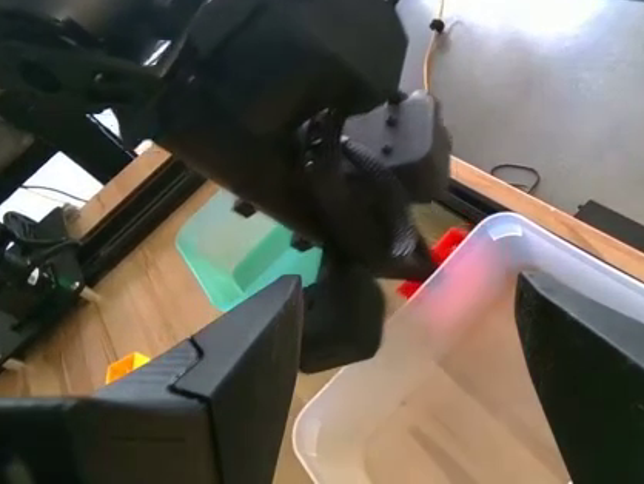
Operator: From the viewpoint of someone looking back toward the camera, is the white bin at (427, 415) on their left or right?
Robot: left
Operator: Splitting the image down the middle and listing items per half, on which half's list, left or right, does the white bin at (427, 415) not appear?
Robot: left
